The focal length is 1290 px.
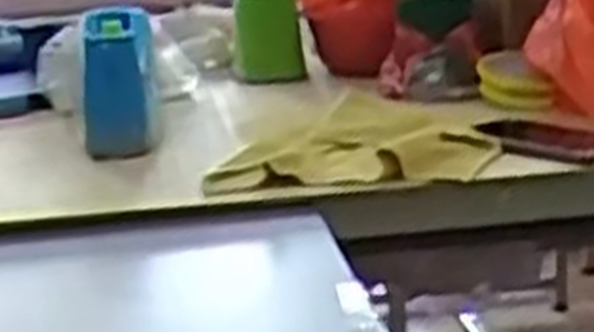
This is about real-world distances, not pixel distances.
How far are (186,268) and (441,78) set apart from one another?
50.0 cm

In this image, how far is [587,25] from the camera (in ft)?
3.72

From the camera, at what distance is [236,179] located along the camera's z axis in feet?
3.32

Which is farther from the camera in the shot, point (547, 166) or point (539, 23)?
point (539, 23)

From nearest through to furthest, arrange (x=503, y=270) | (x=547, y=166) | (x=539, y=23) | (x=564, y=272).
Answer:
(x=547, y=166) → (x=539, y=23) → (x=503, y=270) → (x=564, y=272)

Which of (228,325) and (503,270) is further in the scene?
(503,270)

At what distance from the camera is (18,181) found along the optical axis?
41.37 inches

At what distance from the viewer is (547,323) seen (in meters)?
2.83

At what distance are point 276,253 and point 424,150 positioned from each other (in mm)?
173

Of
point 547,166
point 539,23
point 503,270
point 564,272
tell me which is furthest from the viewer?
point 564,272

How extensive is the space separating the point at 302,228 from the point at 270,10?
1.621 feet

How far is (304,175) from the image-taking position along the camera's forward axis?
1.04 m

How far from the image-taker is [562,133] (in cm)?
121.5

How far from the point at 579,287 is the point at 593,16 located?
1.71m

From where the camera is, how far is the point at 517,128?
1243mm

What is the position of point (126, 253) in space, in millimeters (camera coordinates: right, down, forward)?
(-123, 63, 946)

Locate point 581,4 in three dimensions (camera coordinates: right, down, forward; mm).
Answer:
(253, -144, 1139)

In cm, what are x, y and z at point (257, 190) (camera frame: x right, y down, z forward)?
(-3.1, 1.9, 101.1)

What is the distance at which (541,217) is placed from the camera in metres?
1.08

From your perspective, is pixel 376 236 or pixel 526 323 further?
pixel 526 323

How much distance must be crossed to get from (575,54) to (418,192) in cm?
23.6

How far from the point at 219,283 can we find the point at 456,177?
0.21 metres

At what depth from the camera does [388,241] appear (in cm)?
107.5
